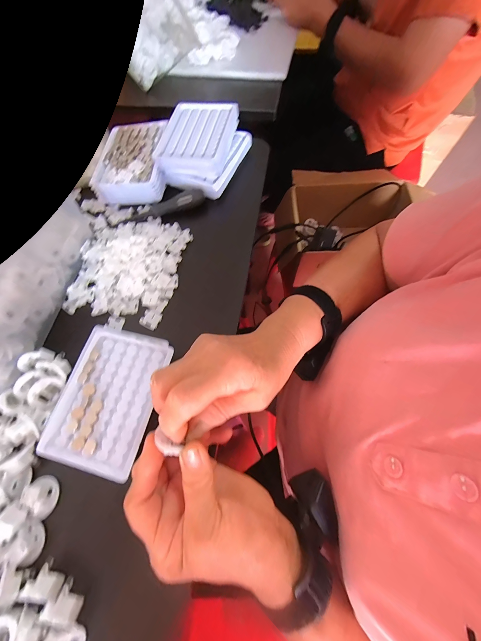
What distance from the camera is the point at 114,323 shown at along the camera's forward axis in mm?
297

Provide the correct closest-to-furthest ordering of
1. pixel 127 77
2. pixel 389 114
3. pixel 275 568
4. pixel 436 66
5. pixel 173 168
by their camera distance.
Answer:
1. pixel 275 568
2. pixel 173 168
3. pixel 127 77
4. pixel 436 66
5. pixel 389 114

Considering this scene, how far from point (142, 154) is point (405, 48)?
0.565 metres

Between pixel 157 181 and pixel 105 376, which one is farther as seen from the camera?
pixel 157 181

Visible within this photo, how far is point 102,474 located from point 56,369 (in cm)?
12.1

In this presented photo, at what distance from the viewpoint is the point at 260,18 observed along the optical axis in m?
0.555

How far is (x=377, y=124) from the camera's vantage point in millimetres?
594

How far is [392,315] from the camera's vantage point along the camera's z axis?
22.0cm

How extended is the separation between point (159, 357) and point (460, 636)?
0.908ft

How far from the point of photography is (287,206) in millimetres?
626

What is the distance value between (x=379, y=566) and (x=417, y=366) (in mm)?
139

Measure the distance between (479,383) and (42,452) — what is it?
35.8 centimetres

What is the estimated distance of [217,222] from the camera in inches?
14.90

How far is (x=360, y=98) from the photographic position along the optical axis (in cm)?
55.7

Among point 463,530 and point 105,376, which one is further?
point 105,376

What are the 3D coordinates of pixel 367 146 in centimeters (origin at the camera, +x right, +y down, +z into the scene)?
(34.0, -46.5, 63.9)

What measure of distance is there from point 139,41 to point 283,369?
615 millimetres

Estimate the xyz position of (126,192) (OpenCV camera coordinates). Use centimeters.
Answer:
(-16.6, -18.7, 34.9)

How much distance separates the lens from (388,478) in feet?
0.566

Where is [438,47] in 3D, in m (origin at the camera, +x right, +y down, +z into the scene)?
(0.375, -0.519, 0.453)

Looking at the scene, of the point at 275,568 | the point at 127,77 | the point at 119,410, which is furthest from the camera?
the point at 127,77

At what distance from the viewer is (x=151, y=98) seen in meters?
0.483

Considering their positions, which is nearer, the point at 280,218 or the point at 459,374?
the point at 459,374
